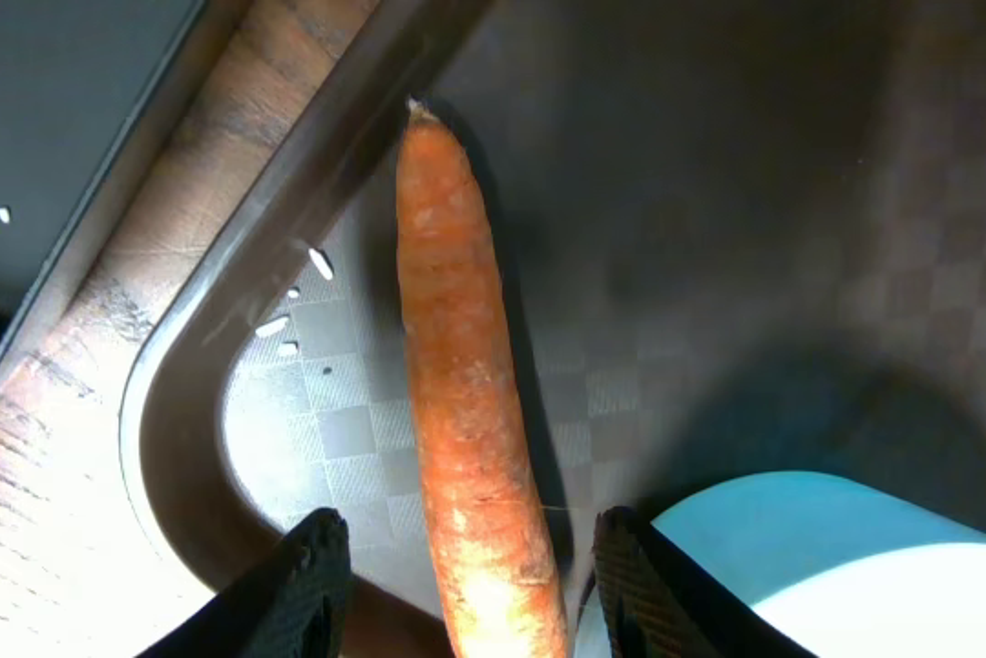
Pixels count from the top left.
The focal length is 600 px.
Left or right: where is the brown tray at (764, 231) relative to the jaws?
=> right
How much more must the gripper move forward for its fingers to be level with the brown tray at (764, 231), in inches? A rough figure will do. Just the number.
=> 2
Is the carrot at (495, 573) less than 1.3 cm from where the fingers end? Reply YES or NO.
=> NO.
